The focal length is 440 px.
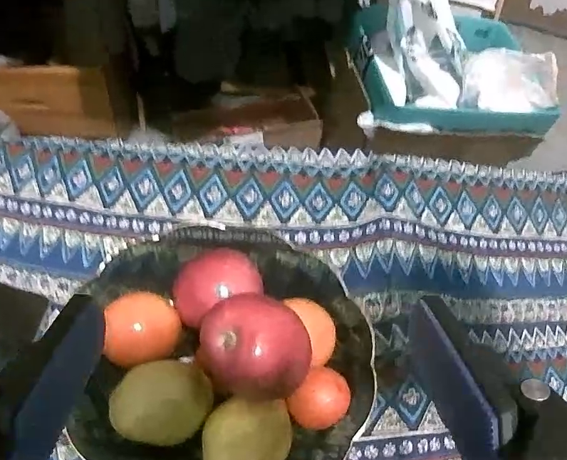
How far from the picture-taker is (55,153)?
428 mm

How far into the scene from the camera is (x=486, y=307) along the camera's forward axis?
0.405 metres

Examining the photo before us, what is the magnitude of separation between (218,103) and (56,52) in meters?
0.368

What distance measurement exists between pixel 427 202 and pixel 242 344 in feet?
0.930

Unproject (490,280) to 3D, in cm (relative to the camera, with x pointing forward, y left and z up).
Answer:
(42.6, -21.9, -5.7)

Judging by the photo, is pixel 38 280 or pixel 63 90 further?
pixel 63 90

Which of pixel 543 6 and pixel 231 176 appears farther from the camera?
pixel 543 6

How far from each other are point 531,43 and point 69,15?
175.4 centimetres

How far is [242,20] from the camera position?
0.580 m

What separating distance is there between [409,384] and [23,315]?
0.342 meters

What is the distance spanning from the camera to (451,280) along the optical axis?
41.0cm

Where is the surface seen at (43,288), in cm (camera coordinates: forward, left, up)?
(37.2, 22.7, -6.2)

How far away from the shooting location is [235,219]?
1.429 feet

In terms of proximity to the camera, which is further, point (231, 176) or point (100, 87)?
point (100, 87)

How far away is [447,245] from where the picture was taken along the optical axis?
1.419 feet

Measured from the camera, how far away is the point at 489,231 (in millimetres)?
460

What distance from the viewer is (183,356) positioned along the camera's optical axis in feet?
1.117

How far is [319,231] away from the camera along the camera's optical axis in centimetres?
43.7

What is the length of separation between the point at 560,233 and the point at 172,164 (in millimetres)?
474

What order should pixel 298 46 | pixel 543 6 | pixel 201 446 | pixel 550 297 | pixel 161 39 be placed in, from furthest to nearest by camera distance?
pixel 543 6 → pixel 298 46 → pixel 161 39 → pixel 550 297 → pixel 201 446

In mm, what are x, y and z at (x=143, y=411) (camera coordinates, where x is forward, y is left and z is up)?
(270, 92, -126)

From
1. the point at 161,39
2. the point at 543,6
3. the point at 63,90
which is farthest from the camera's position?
the point at 543,6

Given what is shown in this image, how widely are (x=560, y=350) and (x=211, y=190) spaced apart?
41.5 cm
